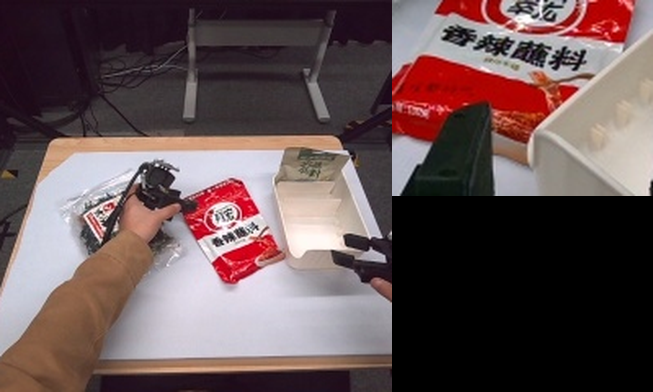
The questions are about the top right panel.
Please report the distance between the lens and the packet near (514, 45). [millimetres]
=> around 328 millimeters
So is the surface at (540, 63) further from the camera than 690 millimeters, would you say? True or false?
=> false
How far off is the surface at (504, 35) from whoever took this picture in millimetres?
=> around 338 millimeters
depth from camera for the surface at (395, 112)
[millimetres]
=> around 282 millimeters
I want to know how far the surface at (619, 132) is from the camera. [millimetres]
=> around 268 millimeters
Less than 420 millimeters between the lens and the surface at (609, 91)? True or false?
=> true
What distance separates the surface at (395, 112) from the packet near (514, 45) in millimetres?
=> around 100 millimeters
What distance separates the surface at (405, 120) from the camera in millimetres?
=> around 281 millimeters
